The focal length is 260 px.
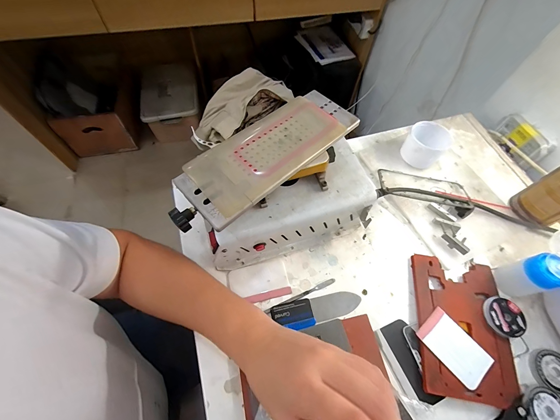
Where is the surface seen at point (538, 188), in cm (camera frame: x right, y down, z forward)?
(38.3, -3.2, 38.2)

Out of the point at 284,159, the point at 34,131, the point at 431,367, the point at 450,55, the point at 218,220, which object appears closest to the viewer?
the point at 218,220

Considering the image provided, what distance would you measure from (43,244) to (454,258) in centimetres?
49.3

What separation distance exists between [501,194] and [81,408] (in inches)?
24.71

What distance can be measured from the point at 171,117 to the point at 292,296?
3.842 ft

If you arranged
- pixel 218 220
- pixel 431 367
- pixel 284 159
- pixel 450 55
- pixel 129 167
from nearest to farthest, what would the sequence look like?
pixel 218 220 < pixel 284 159 < pixel 431 367 < pixel 450 55 < pixel 129 167

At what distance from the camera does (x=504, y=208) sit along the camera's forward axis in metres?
0.414

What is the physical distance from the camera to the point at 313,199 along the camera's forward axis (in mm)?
325

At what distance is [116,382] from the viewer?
285mm

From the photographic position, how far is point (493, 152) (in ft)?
1.577

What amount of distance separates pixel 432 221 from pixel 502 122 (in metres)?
0.258

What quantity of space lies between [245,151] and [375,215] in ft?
0.801

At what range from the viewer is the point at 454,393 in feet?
0.972

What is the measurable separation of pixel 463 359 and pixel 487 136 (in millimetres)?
419

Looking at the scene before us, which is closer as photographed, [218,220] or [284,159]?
[218,220]

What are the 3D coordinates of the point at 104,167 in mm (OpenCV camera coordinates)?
(-899, -215, 1321)

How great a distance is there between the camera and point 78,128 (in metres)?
1.160

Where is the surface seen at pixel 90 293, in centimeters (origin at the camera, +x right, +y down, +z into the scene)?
(-21.0, 9.3, 28.7)

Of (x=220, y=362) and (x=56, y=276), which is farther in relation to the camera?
(x=220, y=362)

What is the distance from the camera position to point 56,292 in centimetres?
24.1

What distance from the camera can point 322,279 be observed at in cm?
36.1

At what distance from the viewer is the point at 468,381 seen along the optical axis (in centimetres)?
29.8

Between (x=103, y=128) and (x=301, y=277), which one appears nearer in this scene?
(x=301, y=277)
